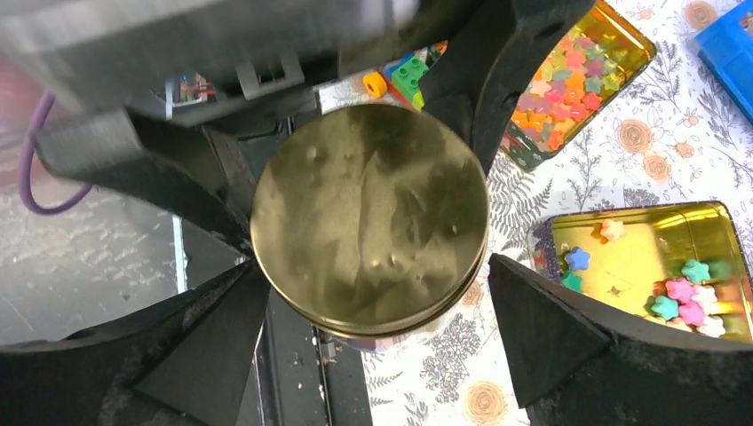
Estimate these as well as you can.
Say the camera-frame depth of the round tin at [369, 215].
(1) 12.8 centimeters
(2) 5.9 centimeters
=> (1) 12.8 centimeters
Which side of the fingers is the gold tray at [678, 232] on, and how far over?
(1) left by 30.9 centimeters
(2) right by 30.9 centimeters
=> (2) right by 30.9 centimeters
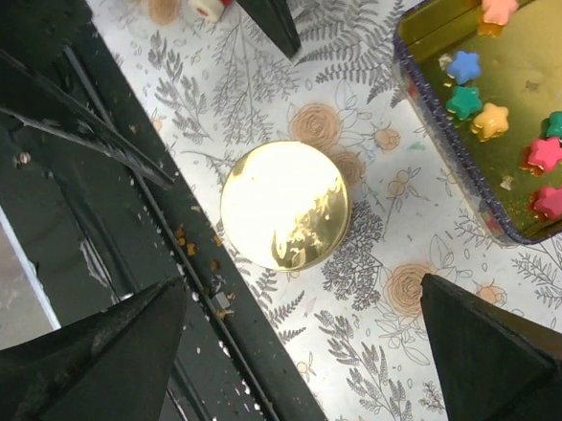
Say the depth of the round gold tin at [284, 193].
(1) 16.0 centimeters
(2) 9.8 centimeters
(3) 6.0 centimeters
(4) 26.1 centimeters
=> (4) 26.1 centimeters
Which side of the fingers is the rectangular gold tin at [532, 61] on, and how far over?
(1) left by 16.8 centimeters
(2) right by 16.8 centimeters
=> (2) right by 16.8 centimeters
